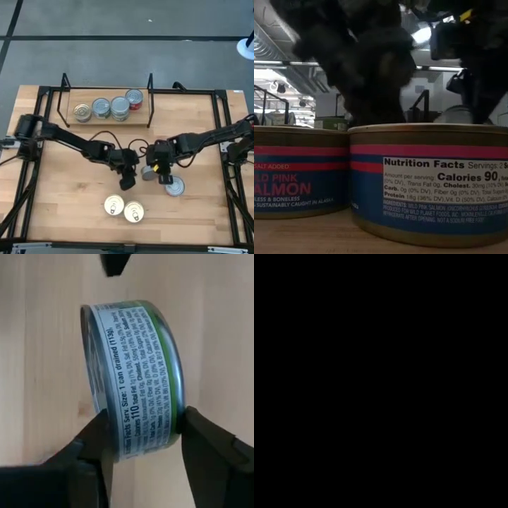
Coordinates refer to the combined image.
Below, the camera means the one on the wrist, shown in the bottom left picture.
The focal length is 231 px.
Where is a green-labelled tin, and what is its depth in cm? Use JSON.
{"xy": [134, 374], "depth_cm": 8.9}
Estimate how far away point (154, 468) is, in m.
0.185
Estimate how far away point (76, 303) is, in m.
0.185
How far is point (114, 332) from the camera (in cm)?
9.3
